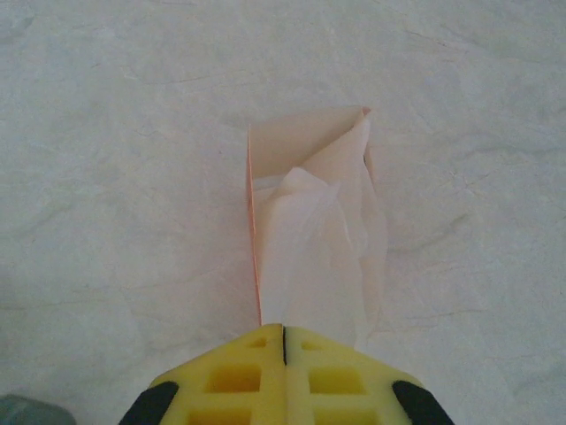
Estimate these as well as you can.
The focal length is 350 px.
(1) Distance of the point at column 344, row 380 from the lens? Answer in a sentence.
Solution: Seen from the camera, the point at column 344, row 380 lies at a depth of 7.1 centimeters.
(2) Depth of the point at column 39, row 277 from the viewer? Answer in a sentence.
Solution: The point at column 39, row 277 sits 22.1 centimeters from the camera.
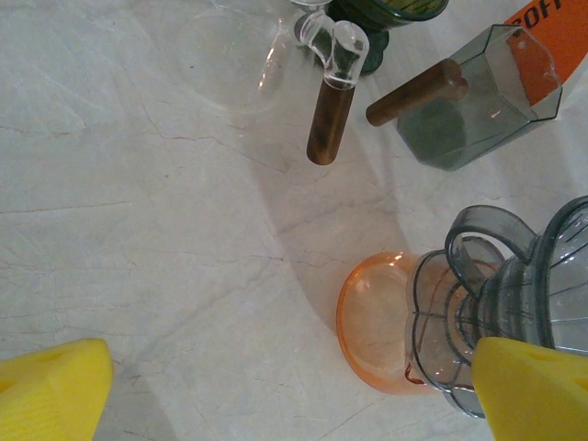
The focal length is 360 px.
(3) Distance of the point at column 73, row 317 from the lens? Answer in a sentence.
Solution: Seen from the camera, the point at column 73, row 317 lies at a depth of 20.7 centimeters.
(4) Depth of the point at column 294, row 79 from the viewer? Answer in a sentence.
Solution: The point at column 294, row 79 sits 30.2 centimeters from the camera.
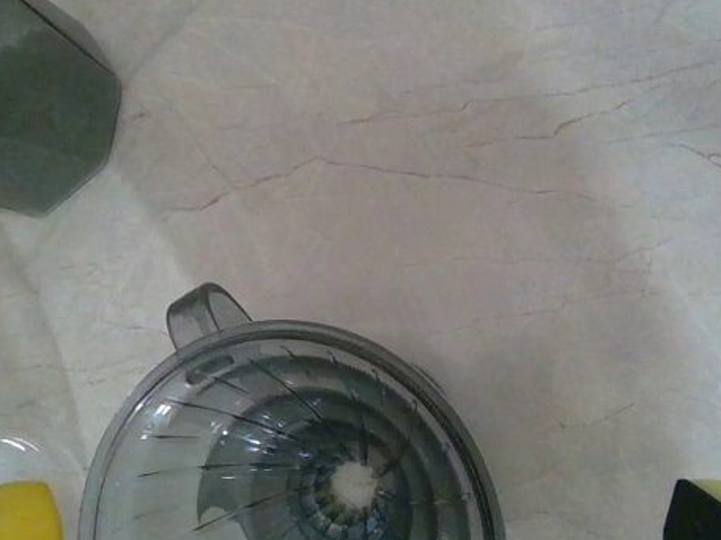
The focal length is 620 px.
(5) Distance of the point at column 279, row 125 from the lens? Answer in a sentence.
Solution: Seen from the camera, the point at column 279, row 125 lies at a depth of 25.1 centimeters.
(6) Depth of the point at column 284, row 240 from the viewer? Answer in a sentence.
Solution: The point at column 284, row 240 sits 24.3 centimeters from the camera.
